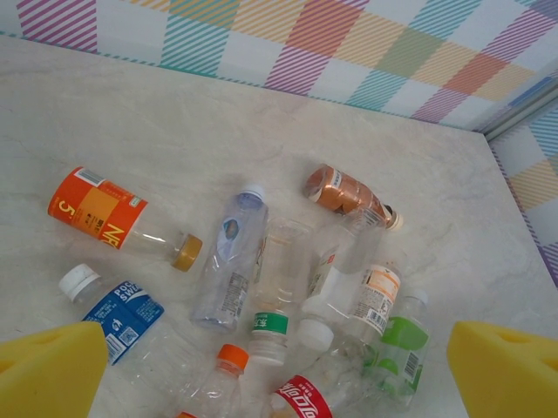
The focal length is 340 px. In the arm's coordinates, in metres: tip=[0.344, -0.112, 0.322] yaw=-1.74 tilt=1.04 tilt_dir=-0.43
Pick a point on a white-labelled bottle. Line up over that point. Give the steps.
White-labelled bottle: pixel (221, 292)
Going straight down, the gripper lands at: (147, 390)
Error right in the picture ≈ 0.052 m
Error up in the picture ≈ 0.089 m
Picture right, in the arm's axes = (cos(yaw), sin(yaw)) = (cos(-1.74), sin(-1.74)) = (-0.168, -0.986)
Picture up, in the arm's axes = (-sin(yaw), cos(yaw)) = (0.986, -0.168)
Move = error right × picture right + error up × picture up = 0.052 × (-0.168, -0.986) + 0.089 × (0.986, -0.168) = (0.079, -0.066) m
New position = tip + move = (0.344, -0.112) + (0.079, -0.066) = (0.423, -0.178) m
Length of the move = √(0.079² + (-0.066)²) = 0.103 m
Lined up to begin with (within 0.02 m)? 0.103 ≥ 0.02, so no
